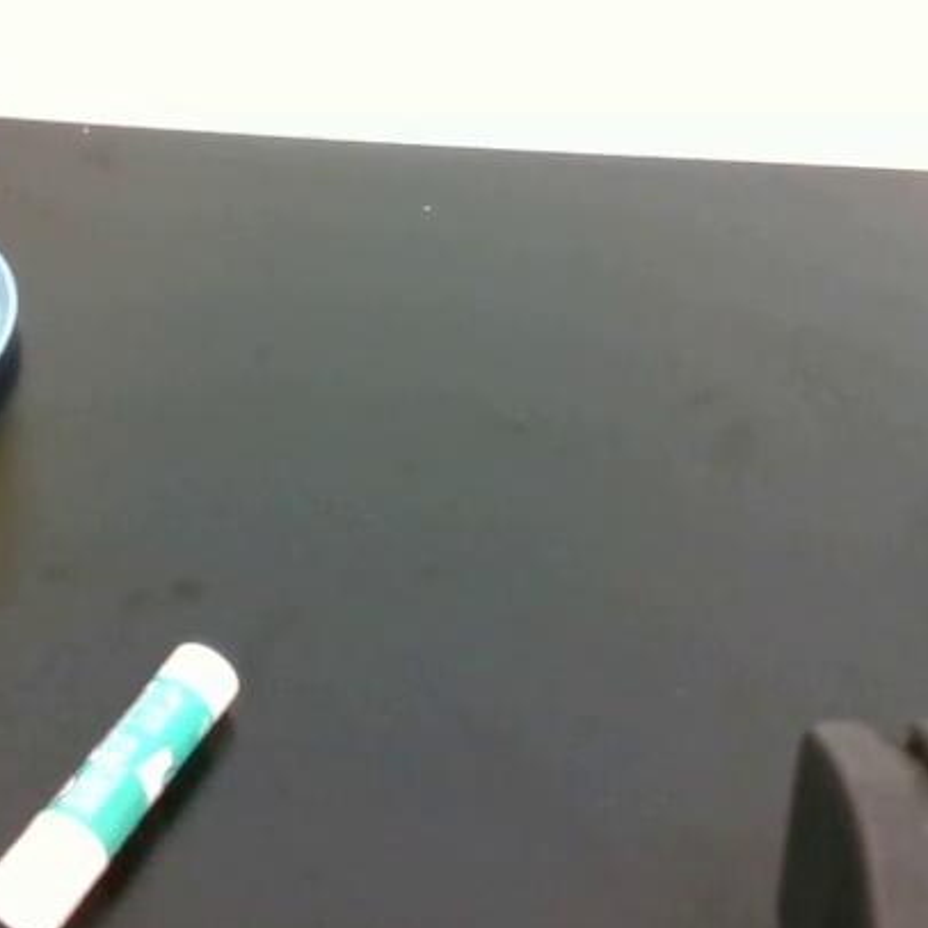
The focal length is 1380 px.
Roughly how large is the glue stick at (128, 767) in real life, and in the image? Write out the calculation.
True size ~ 9.2 cm
Edges: (7, 924), (217, 653)
Size in pixels = sqrt((217 - 7)**2 + (924 - 653)**2) = 343 px
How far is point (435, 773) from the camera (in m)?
0.367
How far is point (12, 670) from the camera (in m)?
0.387
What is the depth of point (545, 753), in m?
0.374
